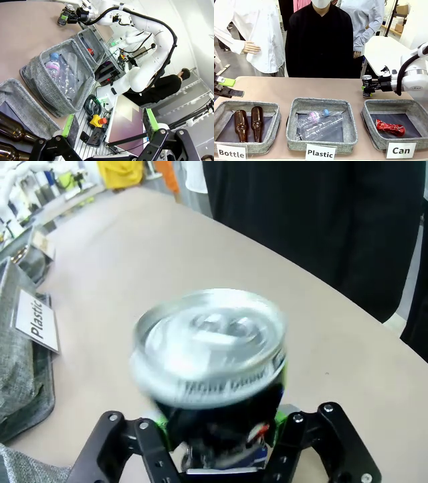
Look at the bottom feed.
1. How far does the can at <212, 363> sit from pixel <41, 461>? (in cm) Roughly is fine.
25 centimeters
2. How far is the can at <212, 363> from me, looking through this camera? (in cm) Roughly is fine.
9 centimeters
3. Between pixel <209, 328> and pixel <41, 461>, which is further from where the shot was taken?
pixel <41, 461>
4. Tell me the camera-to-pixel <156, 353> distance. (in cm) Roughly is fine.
10 centimeters
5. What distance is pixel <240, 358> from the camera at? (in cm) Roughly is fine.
9 centimeters
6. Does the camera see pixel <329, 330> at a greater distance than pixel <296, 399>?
yes
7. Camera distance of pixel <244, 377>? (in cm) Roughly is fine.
9 centimeters
